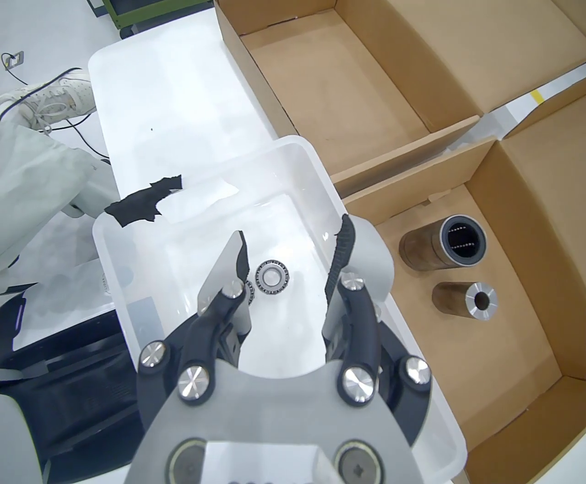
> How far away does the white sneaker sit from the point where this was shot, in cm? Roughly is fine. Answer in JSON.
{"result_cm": 43}
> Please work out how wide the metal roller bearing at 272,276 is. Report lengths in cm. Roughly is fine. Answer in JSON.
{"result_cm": 4}
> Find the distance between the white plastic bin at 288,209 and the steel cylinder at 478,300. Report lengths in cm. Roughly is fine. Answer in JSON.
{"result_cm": 23}
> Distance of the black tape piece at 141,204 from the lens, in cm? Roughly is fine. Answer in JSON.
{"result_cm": 18}
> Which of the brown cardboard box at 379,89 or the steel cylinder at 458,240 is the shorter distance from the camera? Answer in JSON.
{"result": "steel cylinder"}
